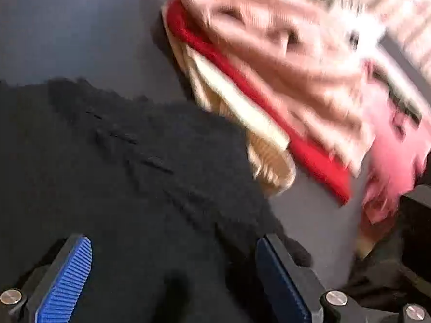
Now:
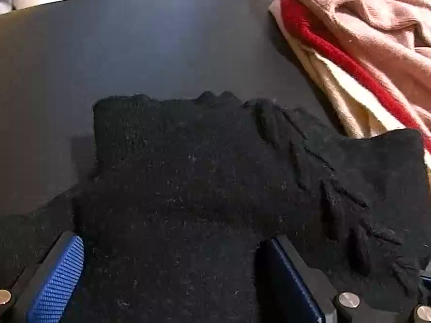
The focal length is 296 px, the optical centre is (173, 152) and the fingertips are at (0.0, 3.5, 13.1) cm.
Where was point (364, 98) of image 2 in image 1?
[220, 88]
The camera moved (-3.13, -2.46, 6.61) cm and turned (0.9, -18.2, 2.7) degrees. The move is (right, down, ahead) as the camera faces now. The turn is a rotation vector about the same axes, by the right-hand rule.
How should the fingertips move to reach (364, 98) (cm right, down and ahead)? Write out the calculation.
Match in image 1: (220, 88)
Lens distortion: too large to triangulate
Depth by eye ≈ 26.5 cm
Right of the camera ≈ 20.3 cm
Down from the camera ≈ -5.7 cm
From the fingertips = (right, down, depth) − fingertips = (20.3, -5.7, 26.5) − (0.0, 3.5, 13.1) = (20.3, -9.2, 13.4) cm
Would closing now pinch that exact spot? no
